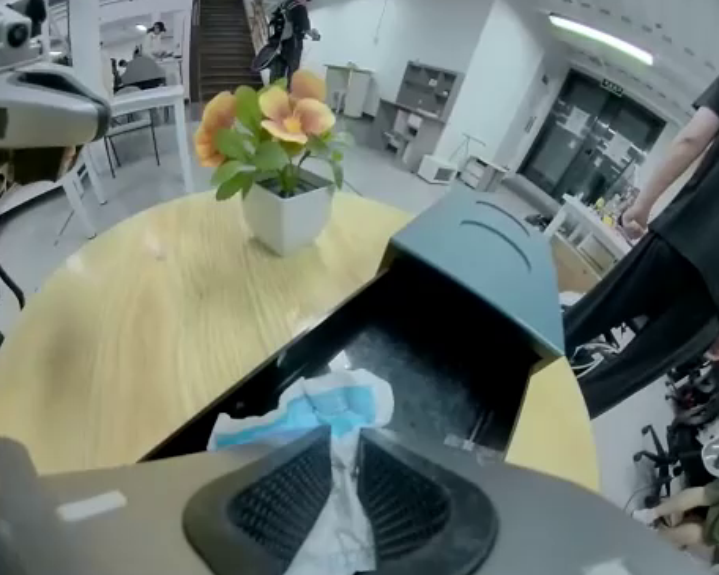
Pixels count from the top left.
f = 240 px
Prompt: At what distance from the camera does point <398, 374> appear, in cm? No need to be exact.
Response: 16 cm

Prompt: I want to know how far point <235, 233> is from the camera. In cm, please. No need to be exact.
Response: 24 cm

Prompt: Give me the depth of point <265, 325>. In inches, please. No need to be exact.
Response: 7 in

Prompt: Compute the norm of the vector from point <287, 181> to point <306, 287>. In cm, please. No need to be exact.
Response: 9 cm

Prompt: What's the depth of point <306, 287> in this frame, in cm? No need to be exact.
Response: 21 cm

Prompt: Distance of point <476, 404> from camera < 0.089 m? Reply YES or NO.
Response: NO

